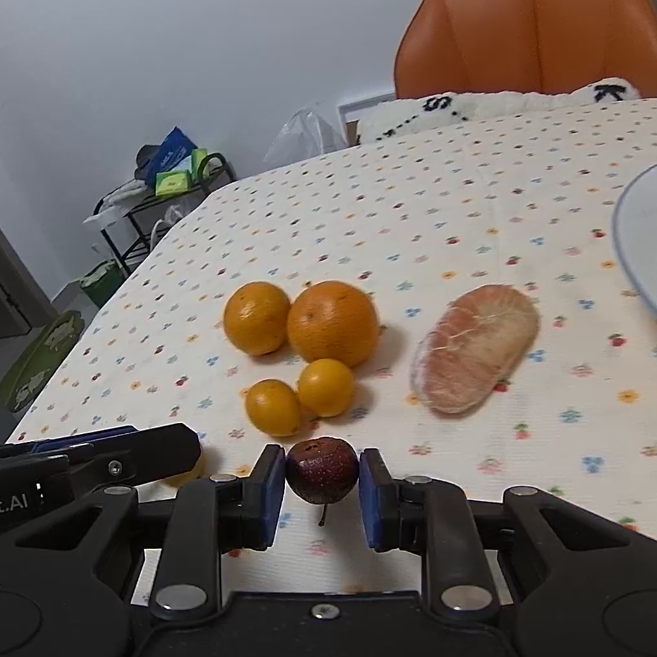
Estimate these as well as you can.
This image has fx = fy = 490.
For the dark cherry @ x=321, y=470, the width is 21 mm.
